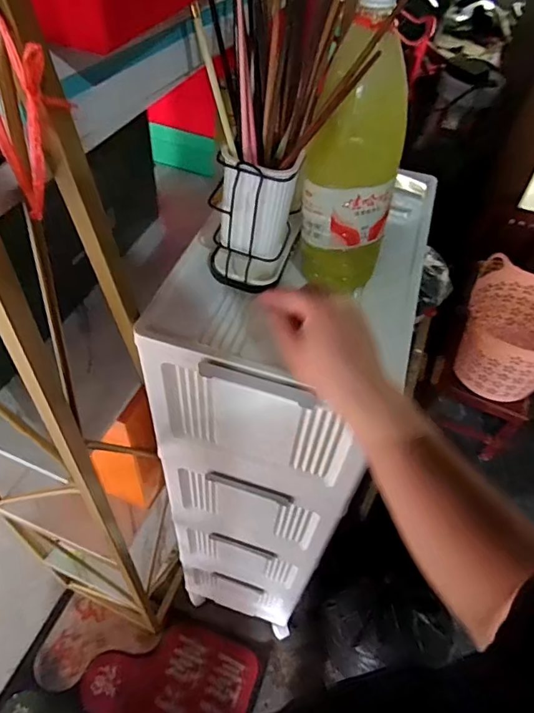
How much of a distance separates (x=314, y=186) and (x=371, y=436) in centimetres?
26.9

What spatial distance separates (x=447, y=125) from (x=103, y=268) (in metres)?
2.01

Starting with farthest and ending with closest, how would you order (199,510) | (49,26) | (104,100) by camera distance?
(199,510), (104,100), (49,26)

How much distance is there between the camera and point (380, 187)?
20.22 inches

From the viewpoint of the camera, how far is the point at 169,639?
1269 millimetres

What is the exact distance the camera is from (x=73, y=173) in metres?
0.37

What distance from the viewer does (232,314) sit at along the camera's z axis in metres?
0.56

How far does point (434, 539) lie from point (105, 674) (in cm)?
115.2

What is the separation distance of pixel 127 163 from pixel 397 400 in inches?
29.89

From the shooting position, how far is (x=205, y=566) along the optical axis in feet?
3.60

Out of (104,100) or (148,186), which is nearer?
(104,100)

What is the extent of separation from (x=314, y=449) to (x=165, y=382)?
203 mm

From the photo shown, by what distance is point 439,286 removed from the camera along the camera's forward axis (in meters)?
1.08

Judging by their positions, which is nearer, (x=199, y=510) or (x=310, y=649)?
(x=199, y=510)

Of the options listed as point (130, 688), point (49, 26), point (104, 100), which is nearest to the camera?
point (49, 26)

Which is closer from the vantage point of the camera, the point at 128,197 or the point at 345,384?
the point at 345,384

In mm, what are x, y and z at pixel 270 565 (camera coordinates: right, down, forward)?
(7, 419, 966)

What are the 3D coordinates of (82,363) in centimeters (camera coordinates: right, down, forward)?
(-26.2, 0.9, 68.6)

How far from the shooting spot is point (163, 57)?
45.3 centimetres

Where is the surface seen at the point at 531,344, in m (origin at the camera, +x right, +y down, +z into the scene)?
(0.857, -0.039, 1.565)

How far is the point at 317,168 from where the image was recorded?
49.6 cm

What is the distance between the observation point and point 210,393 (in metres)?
0.58

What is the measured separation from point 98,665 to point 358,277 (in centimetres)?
119.5
